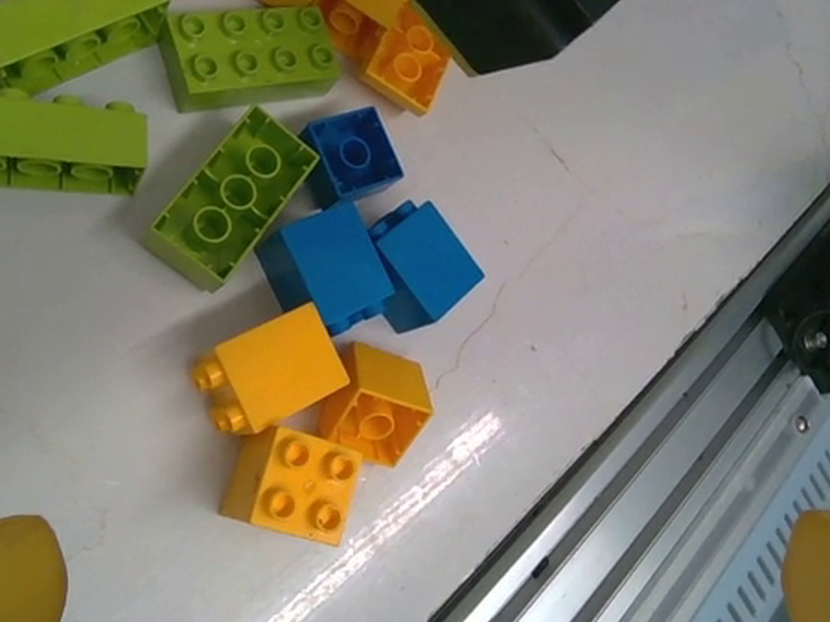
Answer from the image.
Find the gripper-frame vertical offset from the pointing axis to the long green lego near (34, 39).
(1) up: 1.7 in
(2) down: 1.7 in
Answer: 1
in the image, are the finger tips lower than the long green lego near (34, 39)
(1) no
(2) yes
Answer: 2
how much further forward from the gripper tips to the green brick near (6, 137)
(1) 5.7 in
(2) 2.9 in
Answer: 1
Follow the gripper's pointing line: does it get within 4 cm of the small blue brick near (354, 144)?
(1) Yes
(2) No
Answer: 1
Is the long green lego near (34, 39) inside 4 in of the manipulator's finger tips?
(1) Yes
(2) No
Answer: 2
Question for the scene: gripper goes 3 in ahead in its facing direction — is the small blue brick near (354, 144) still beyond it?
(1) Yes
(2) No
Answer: 1
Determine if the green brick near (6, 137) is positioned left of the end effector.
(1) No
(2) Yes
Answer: 2
